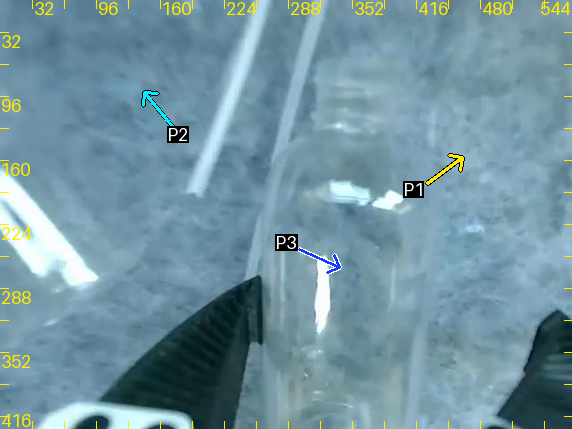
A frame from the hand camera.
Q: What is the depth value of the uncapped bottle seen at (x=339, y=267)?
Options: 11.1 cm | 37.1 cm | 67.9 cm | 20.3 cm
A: 11.1 cm
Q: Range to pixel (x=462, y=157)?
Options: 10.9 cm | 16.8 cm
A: 10.9 cm
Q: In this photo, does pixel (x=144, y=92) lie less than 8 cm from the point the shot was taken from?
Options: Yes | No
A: No
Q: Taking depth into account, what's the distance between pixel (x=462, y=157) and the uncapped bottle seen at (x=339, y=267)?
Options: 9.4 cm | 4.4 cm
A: 4.4 cm
